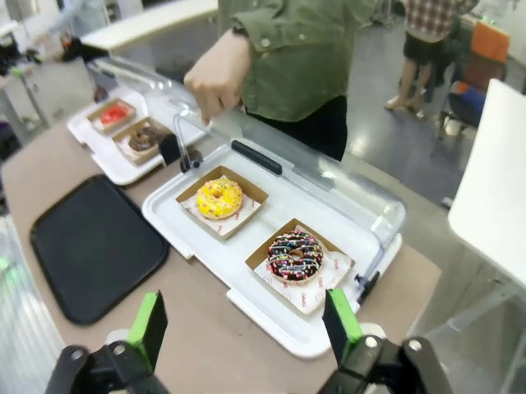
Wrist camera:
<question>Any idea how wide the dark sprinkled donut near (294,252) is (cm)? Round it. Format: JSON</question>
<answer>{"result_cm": 9}</answer>
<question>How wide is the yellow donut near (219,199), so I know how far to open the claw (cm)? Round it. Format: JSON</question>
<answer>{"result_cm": 9}</answer>
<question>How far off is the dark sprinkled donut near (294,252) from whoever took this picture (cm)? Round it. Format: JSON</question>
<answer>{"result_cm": 51}</answer>
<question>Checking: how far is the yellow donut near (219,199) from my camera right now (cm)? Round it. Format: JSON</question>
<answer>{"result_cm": 57}</answer>
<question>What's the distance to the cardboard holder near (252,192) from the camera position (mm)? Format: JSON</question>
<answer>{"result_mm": 597}</answer>
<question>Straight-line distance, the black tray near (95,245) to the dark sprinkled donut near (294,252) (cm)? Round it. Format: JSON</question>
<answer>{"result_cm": 41}</answer>
